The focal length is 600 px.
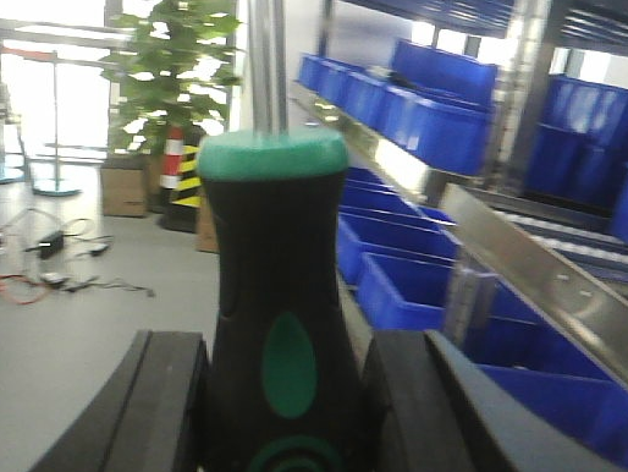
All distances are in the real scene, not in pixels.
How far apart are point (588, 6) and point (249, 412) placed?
146.5 cm

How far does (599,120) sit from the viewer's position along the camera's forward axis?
154.2 cm

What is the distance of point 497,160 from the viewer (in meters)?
1.357

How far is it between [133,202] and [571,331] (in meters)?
2.813

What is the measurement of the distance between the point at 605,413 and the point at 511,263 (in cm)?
67.9

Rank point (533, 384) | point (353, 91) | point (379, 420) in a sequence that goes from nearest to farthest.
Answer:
1. point (379, 420)
2. point (533, 384)
3. point (353, 91)

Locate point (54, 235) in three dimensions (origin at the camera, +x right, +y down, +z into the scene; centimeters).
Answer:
(-122.5, -0.2, 282.4)

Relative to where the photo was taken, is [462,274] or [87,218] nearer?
[462,274]

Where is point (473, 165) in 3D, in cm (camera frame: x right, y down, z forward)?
(39.8, -17.6, 153.0)

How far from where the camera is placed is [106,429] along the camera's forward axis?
0.085m

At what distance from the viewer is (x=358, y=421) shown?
0.107 metres

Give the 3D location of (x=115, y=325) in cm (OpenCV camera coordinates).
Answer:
(-75.8, 34.3, 230.2)

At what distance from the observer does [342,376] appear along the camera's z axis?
10.7 cm

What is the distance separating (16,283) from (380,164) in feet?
5.635

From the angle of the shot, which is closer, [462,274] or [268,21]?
[268,21]

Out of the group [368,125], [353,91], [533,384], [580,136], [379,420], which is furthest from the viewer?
[353,91]

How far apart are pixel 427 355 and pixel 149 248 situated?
9.929ft

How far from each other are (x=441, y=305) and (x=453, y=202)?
79.8 cm

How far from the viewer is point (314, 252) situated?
108 mm

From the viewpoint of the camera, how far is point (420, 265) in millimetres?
1969

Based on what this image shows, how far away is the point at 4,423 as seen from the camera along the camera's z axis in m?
1.738

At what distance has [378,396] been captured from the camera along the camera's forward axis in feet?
0.333

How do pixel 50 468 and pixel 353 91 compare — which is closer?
pixel 50 468
